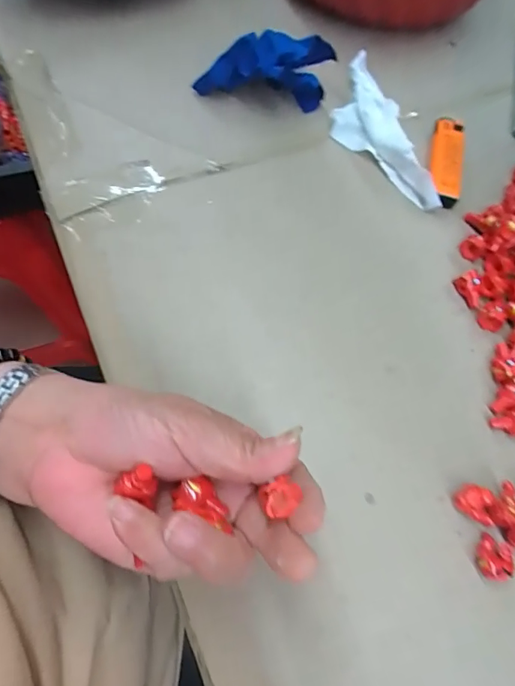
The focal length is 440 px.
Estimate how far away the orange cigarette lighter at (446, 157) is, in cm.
34.3
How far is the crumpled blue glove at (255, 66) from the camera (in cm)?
35.2
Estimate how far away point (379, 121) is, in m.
0.333
